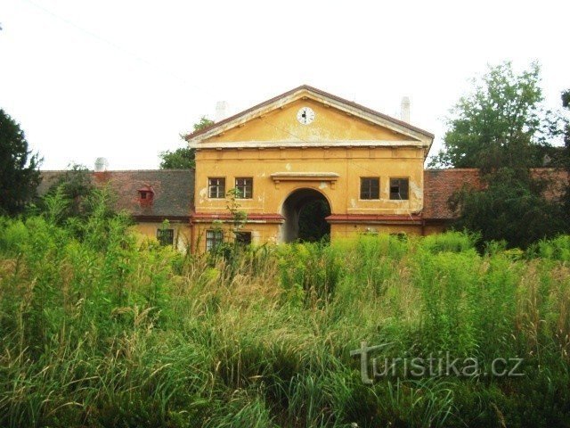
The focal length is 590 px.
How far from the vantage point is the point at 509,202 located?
2422 centimetres

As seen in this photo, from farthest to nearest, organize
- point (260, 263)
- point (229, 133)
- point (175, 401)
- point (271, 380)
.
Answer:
point (229, 133), point (260, 263), point (271, 380), point (175, 401)

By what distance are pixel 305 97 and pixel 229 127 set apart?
447 centimetres

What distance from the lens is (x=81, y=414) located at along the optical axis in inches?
187

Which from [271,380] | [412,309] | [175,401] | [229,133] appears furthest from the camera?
[229,133]

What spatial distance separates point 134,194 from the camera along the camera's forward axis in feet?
113

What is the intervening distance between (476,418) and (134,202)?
30272 mm

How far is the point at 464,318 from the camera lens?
5.68 m

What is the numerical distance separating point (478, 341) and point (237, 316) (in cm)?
250

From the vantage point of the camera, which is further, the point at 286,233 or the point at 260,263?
the point at 286,233

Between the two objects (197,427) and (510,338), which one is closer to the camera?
(197,427)

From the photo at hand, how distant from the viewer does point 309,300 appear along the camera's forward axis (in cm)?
762

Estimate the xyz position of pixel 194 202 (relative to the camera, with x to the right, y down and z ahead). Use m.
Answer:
(-5.09, -0.63, 33.28)

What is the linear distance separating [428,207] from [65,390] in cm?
2781

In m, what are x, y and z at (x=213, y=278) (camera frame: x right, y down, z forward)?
(-0.92, 0.83, 7.62)

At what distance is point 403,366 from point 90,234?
11.5ft

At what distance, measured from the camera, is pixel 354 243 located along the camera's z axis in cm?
1441

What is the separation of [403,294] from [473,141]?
3834cm

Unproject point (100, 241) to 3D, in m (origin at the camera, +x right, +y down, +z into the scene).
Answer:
(-2.08, 0.31, 6.66)

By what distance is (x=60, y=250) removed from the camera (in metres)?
6.04

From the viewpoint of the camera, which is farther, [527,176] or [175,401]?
[527,176]

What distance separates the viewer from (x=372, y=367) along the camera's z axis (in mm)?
5652

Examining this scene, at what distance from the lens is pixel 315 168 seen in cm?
3198
